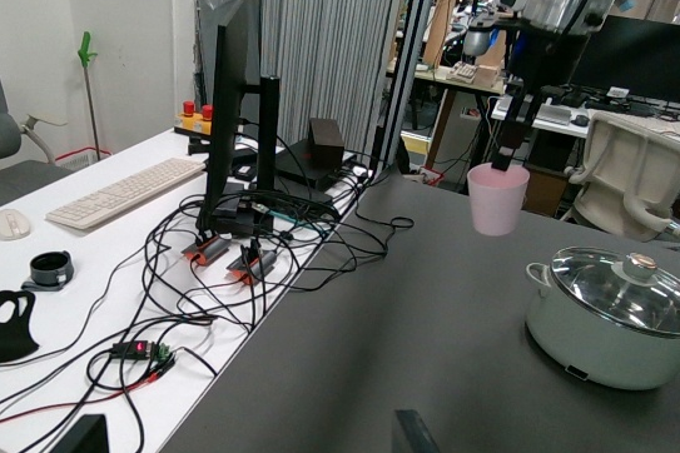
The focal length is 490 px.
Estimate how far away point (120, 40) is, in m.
2.334
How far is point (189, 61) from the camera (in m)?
2.253
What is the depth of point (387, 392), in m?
0.755
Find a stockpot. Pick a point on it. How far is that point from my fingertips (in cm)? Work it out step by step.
Where the fingertips would meet: at (252, 442), depth ≈ 16.4 cm
Stockpot: at (602, 313), depth ≈ 74.1 cm
Forward = object depth − fingertip depth = 74.1 − 16.4 = 57.7 cm
Right of the fingertips ≈ 50.3 cm
Down from the fingertips ≈ 2.1 cm
Straight-line distance = √(forward² + right² + down²) = √(57.7² + 50.3² + 2.1²) = 76.6 cm
